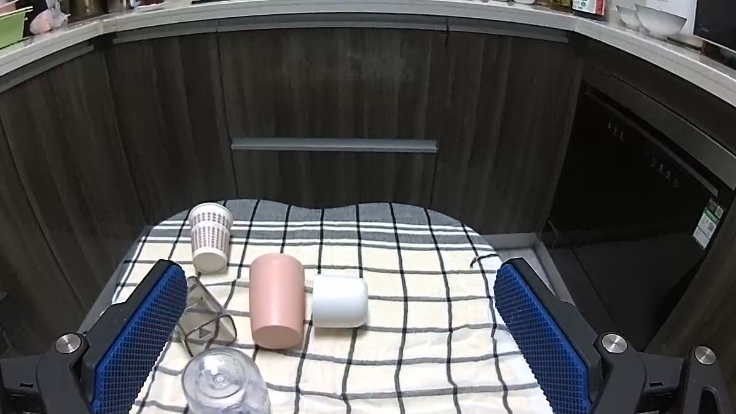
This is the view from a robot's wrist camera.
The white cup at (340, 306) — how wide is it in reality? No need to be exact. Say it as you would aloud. Sixty-four millimetres
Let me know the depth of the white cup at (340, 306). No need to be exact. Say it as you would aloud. Four hundred fourteen millimetres
